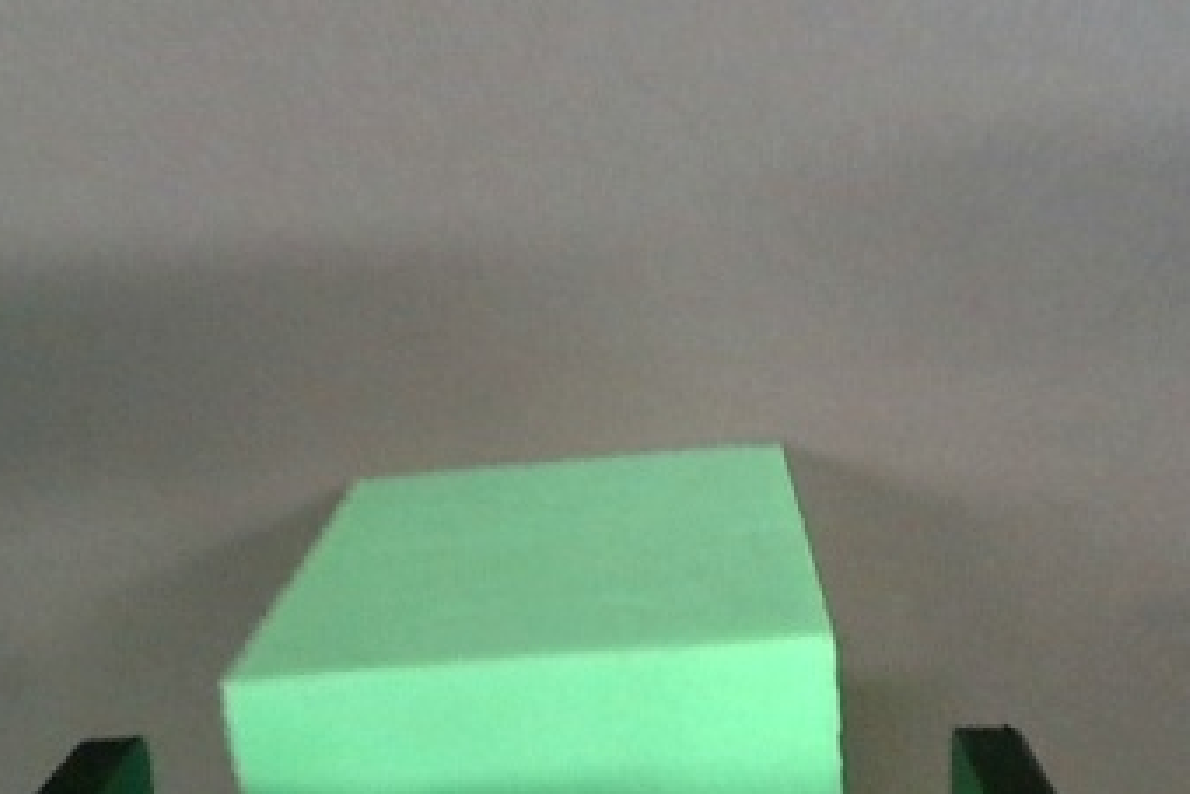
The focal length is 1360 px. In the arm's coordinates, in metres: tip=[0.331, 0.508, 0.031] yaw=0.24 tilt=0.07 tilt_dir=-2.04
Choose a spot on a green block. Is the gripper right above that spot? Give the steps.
Green block: pixel (537, 732)
Going straight down, the gripper lands at: (560, 750)
Gap right in the picture: about 0.001 m
Gap up in the picture: about 0.020 m
Picture right, in the arm's axes = (cos(yaw), sin(yaw)) = (cos(0.24), sin(0.24)) = (0.971, 0.238)
Picture up, in the arm's axes = (-sin(yaw), cos(yaw)) = (-0.238, 0.971)
Move = gap right * picture right + gap up * picture up = 0.001 * (0.971, 0.238) + 0.020 * (-0.238, 0.971) = (-0.004, 0.020) m
Goal = tip + move = (0.331, 0.508) + (-0.004, 0.020) = (0.327, 0.528) m
Length of the move = sqrt((-0.004)^2 + 0.020^2) = 0.02040 m
Lined up (within 0.02 m)? 0.02040 >= 0.02, so no
